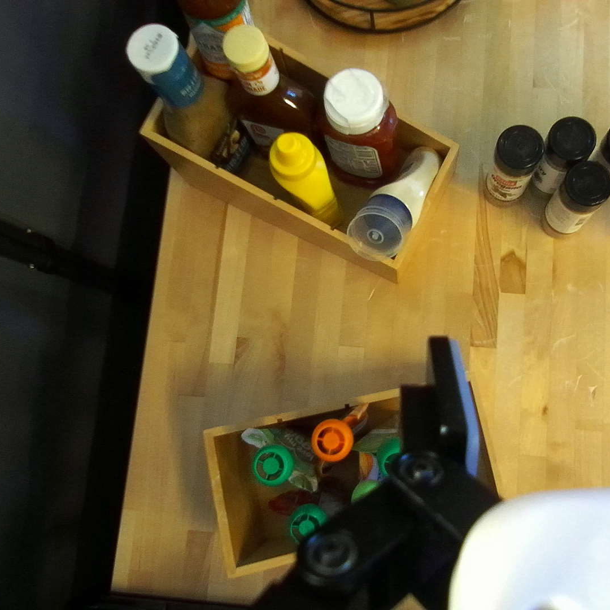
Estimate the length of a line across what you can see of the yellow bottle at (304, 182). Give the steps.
Actual span ≈ 4.0 cm
Edges: (292, 194), (325, 165)
Span in pixels = √((325 - 292)² + (194 - 165)²) = 44 px
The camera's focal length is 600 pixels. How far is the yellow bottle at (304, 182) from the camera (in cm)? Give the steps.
Distance = focal length × actual span / span in pixels = 600 × 4.0 / 44 = 54.5 cm
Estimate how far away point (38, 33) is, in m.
0.687
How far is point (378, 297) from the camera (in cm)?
64.8
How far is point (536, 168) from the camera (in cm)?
59.5
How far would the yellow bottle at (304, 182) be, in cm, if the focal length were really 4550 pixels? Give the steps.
Distance = focal length × actual span / span in pixels = 4550 × 4.0 / 44 = 413.6 cm
